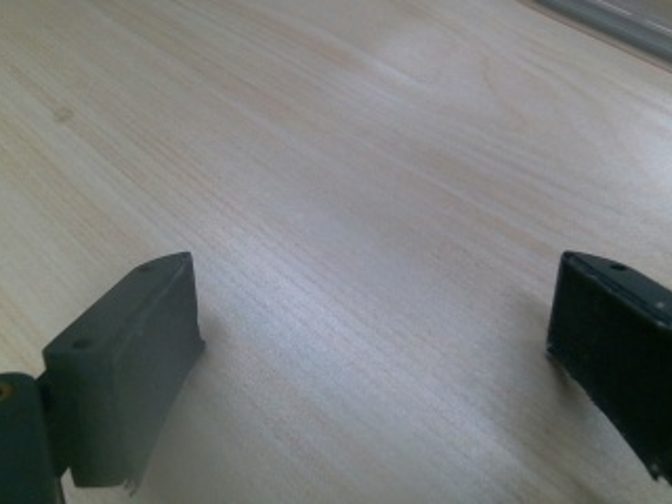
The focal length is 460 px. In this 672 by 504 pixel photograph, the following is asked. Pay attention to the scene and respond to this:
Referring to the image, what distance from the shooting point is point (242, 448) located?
0.303ft

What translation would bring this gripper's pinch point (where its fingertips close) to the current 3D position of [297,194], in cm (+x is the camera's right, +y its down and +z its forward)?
(-1.9, -2.2, 1.0)

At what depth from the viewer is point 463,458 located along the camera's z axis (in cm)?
9.1

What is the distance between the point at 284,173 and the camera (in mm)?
126

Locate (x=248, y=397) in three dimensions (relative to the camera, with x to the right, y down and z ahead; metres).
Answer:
(-0.019, 0.031, 0.097)

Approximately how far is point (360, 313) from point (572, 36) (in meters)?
0.122

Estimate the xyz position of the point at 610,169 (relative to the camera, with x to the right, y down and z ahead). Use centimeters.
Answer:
(7.6, -2.3, 12.6)

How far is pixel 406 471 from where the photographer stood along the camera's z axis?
9.0cm

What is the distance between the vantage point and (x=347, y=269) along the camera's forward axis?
11.1 cm

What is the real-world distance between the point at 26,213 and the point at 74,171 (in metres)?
0.017

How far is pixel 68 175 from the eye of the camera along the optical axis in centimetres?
12.6

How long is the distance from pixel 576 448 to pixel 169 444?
0.271ft

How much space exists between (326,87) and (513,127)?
5.7 centimetres

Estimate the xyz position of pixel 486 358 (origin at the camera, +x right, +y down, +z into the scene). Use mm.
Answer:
(33, 23, 101)

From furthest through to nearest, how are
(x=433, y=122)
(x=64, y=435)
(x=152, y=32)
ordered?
(x=152, y=32)
(x=433, y=122)
(x=64, y=435)

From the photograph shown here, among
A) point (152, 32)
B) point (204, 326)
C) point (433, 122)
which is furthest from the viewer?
point (152, 32)

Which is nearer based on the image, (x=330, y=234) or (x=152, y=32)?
(x=330, y=234)

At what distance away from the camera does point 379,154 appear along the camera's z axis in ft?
0.422

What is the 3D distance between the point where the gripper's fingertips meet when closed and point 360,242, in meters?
0.009

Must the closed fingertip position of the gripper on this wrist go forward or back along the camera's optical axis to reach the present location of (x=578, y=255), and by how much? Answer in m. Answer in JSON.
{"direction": "back", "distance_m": 0.030}

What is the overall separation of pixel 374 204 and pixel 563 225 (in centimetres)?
4.9

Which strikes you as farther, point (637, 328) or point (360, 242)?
point (360, 242)

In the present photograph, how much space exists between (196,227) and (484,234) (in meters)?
0.074

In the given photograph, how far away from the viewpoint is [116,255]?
0.374 feet

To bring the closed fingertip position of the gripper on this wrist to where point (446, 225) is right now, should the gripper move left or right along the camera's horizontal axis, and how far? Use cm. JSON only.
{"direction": "right", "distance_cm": 2.0}

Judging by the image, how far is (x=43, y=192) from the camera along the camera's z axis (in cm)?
12.3
